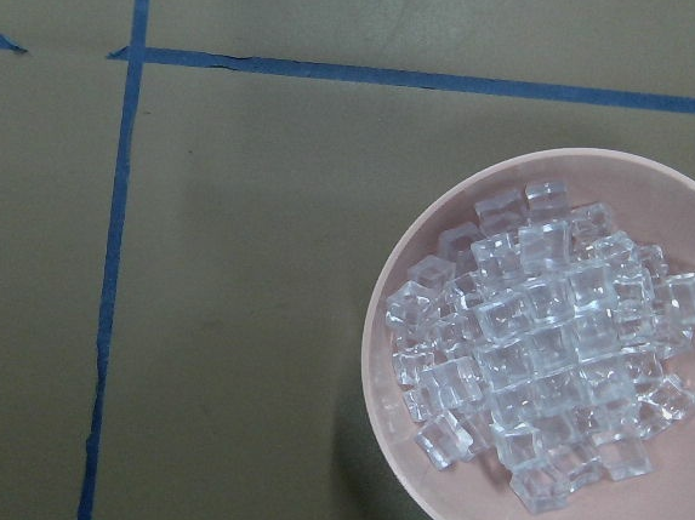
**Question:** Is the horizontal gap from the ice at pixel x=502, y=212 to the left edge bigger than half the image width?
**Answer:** yes

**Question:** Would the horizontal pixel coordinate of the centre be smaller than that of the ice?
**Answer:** yes

